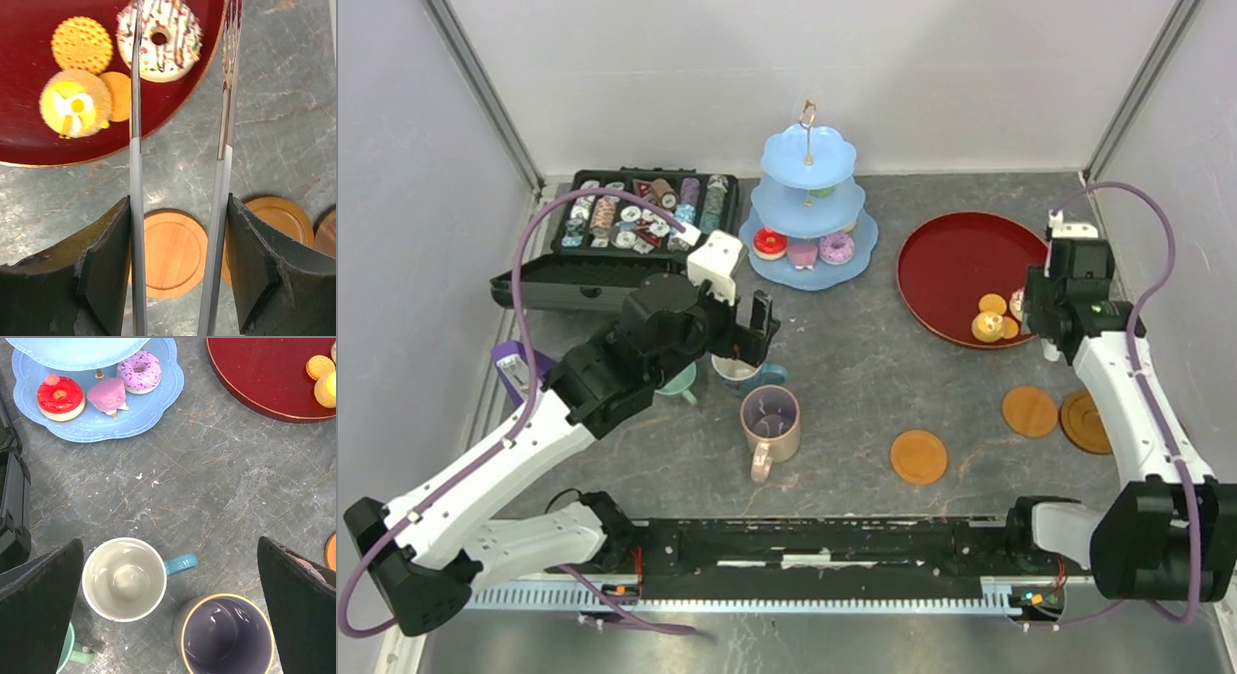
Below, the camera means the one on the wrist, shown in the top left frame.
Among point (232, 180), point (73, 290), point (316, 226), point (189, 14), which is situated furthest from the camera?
point (316, 226)

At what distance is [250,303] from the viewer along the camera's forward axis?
0.090 meters

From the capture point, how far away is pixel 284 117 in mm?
302

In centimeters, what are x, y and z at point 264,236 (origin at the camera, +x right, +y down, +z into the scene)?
(3.0, 2.1, 9.2)

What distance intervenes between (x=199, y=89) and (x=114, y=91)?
79 millimetres

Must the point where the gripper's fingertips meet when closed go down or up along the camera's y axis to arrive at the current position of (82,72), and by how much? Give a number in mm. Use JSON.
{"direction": "up", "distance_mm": 94}

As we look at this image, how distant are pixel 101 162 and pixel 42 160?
0.050 m

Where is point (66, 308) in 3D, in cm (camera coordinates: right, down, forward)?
(-2.0, 2.8, 6.1)

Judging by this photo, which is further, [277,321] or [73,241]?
[73,241]

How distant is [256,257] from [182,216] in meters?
0.212

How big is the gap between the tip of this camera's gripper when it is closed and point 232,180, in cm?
16.4

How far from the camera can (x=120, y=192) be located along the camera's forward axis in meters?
0.287

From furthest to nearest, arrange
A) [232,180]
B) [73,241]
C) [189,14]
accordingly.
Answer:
[232,180]
[189,14]
[73,241]

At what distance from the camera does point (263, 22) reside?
0.286m

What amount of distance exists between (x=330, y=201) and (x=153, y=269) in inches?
8.05

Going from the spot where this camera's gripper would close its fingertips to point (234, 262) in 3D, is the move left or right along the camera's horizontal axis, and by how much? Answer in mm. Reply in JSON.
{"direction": "right", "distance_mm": 20}

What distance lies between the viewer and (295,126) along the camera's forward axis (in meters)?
0.305

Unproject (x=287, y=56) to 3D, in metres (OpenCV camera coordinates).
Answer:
(0.120, -0.111, 0.294)

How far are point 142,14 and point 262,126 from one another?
0.153 m

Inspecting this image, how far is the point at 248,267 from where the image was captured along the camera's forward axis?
0.093 metres

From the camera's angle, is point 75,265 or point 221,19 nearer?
point 75,265

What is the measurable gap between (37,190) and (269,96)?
23.7 cm

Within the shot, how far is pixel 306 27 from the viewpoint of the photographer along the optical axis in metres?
0.293

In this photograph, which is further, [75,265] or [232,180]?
[232,180]

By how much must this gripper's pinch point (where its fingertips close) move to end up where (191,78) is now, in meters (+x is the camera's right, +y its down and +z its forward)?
(0.015, -0.096, 0.117)

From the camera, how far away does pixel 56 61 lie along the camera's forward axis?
260 millimetres

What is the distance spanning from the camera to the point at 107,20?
0.857ft
